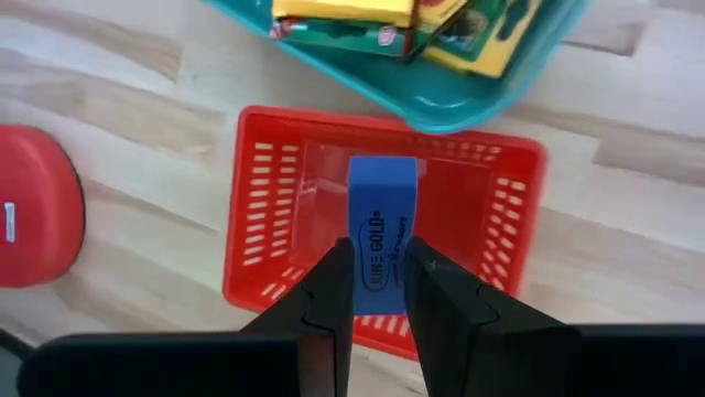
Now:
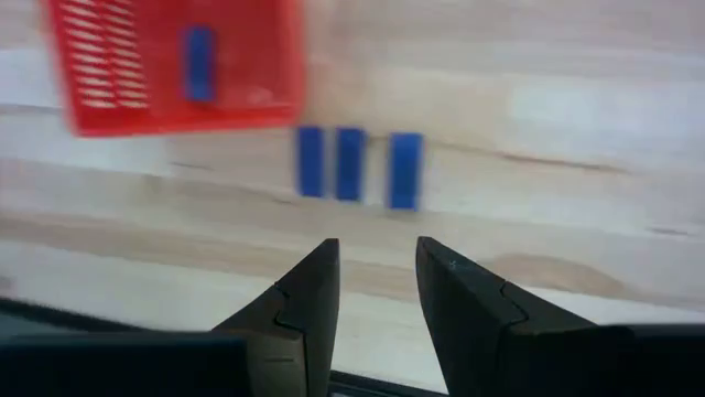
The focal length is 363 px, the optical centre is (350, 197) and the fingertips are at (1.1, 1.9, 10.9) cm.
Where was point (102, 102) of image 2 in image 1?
[254, 258]
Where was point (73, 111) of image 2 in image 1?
[228, 274]
